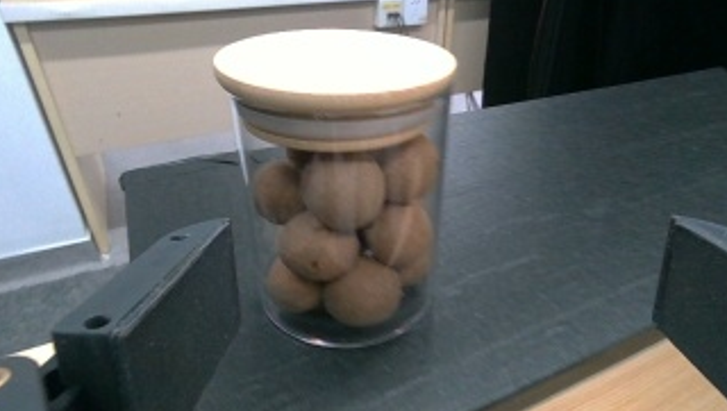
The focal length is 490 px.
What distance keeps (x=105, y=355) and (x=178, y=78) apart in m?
1.450

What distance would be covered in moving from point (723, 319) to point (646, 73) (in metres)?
1.477

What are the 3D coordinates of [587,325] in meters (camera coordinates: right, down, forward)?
(0.079, 0.043, 0.169)

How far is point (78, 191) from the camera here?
55.71 inches

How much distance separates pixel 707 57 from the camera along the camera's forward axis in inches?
44.67

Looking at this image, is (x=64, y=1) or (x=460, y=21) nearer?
(x=64, y=1)

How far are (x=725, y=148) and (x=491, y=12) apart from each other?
130.4 cm

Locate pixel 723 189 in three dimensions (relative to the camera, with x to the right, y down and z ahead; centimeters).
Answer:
(19.1, -0.8, 24.8)

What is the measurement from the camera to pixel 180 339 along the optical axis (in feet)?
0.252

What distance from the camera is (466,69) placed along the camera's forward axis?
67.99 inches

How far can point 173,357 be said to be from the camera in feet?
0.246

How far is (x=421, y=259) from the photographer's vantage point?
16.2 cm

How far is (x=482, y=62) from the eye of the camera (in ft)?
5.676

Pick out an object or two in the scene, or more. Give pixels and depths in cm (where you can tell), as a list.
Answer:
- clear glass jar (339, 196)
- low black shelf (639, 153): 28.9 cm

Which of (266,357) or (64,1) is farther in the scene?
(64,1)

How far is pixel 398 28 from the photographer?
1.539 metres

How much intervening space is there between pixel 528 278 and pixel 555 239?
1.28 inches

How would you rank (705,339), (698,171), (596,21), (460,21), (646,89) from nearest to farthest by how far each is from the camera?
(705,339)
(698,171)
(646,89)
(596,21)
(460,21)
